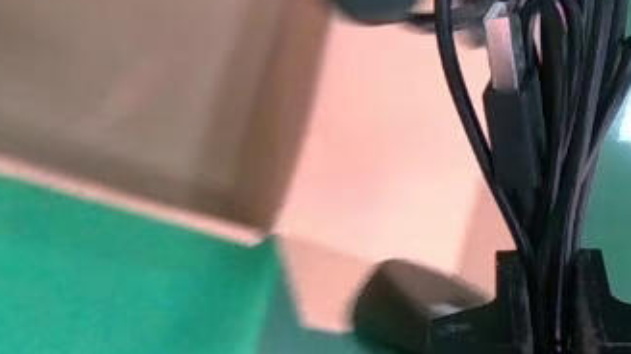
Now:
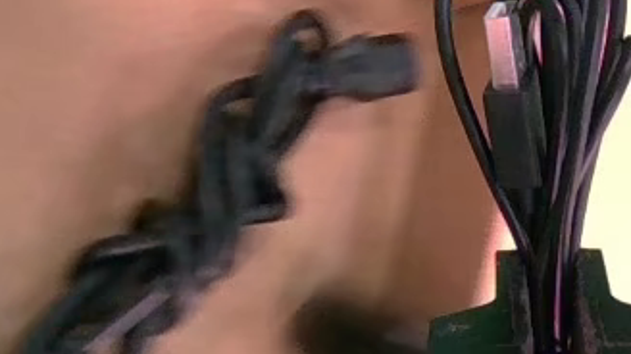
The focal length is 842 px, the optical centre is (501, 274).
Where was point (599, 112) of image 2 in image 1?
on the gripper
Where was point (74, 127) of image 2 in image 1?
out of view
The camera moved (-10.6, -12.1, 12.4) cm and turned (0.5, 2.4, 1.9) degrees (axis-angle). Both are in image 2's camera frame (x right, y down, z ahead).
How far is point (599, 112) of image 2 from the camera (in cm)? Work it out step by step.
Match in image 1: it moves with the camera, so can't triangulate
Depth by eye: about 14.3 cm
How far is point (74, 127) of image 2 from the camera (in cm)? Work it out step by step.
Match in image 1: out of view, so can't triangulate
Depth by eye: about 27.2 cm
